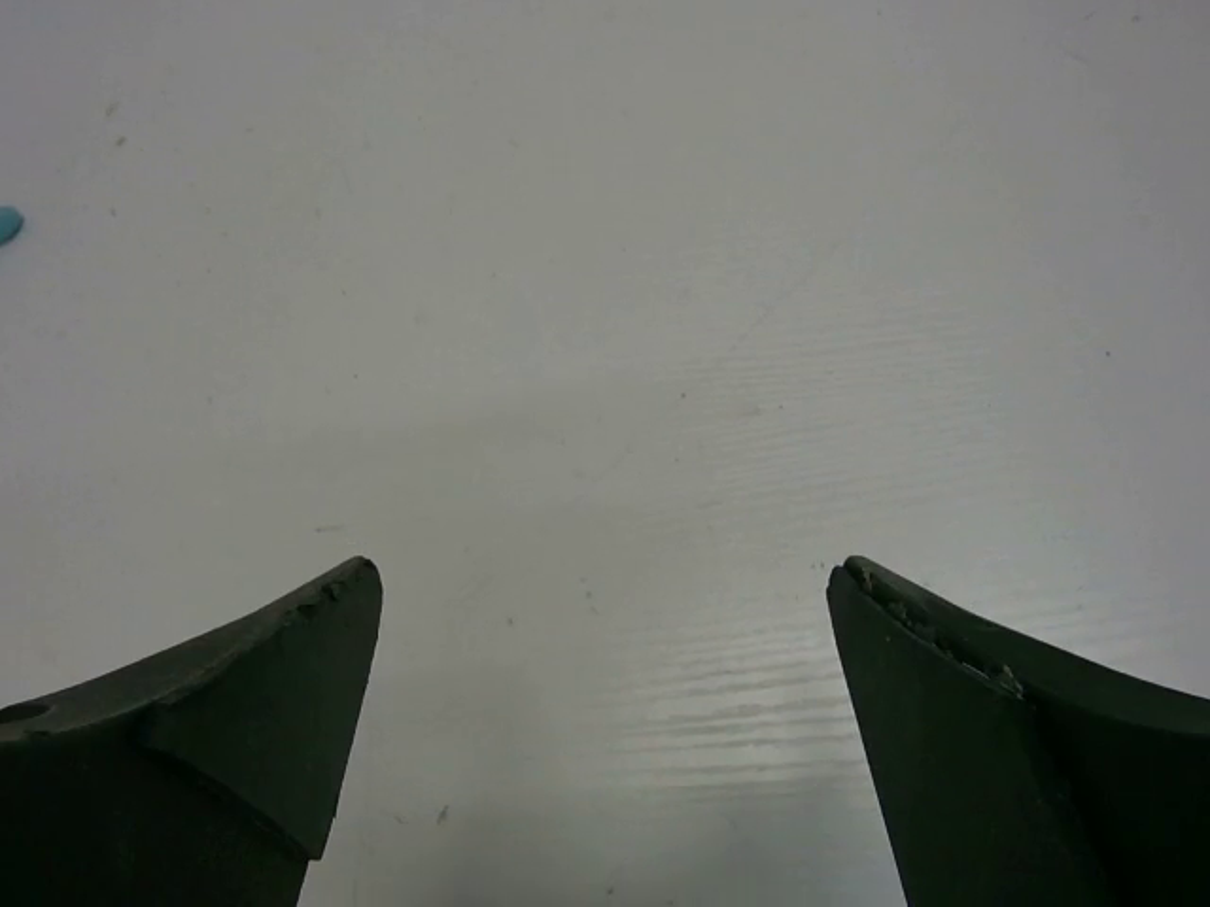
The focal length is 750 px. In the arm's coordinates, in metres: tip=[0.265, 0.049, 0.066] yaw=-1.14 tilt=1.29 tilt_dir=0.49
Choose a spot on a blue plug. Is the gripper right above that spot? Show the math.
Blue plug: pixel (8, 223)
Spot straight below the gripper: (656, 651)
Offset right in the image ≈ -0.297 m
Offset up in the image ≈ 0.206 m
Image right, in the arm's axes = (cos(yaw), sin(yaw)) = (cos(-1.14), sin(-1.14)) = (0.418, -0.909)
Image up, in the arm's axes = (-sin(yaw), cos(yaw)) = (0.909, 0.418)
Move = offset right × image right + offset up × image up = -0.297 × (0.418, -0.909) + 0.206 × (0.909, 0.418) = (0.063, 0.356) m
Goal = tip + move = (0.265, 0.049) + (0.063, 0.356) = (0.328, 0.405) m
Length of the move = √(0.063² + 0.356²) = 0.362 m
Lined up (within 0.02 m)? 0.362 ≥ 0.02, so no
